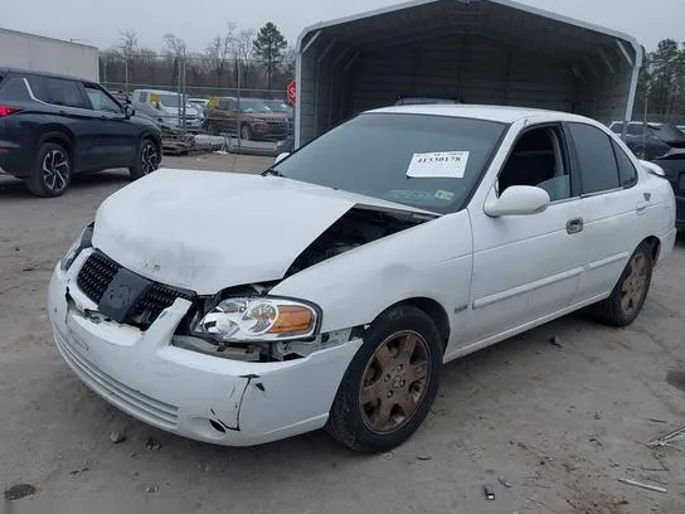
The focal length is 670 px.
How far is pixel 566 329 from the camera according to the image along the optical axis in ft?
17.4

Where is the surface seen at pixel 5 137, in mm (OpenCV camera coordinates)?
(-4422, -1561, 8894)

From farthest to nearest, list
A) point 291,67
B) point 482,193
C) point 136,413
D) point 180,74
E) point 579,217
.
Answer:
point 291,67
point 180,74
point 579,217
point 482,193
point 136,413

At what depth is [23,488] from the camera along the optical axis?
2.88m

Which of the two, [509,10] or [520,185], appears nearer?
[520,185]

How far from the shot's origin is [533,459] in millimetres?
3326

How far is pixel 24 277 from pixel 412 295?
4095mm

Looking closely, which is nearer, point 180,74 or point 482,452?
point 482,452

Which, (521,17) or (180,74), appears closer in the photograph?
(521,17)

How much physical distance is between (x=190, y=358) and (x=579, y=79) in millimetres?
14895

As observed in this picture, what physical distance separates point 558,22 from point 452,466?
33.8ft

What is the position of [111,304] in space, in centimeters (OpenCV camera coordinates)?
(-103, 21, 299)

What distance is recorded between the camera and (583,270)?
4527mm

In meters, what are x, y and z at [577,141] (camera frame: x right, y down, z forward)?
(1.64, -0.80, 4.71)

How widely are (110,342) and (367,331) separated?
3.67ft

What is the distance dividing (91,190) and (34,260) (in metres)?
4.66

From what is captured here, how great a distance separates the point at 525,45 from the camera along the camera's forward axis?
15.0m

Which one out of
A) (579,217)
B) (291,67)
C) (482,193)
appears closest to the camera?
(482,193)

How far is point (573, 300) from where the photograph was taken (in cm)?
459

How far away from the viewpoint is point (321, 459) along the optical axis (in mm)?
3202

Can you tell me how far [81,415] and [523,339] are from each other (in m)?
3.10

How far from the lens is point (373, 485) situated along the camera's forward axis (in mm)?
3008

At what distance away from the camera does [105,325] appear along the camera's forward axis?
302 centimetres
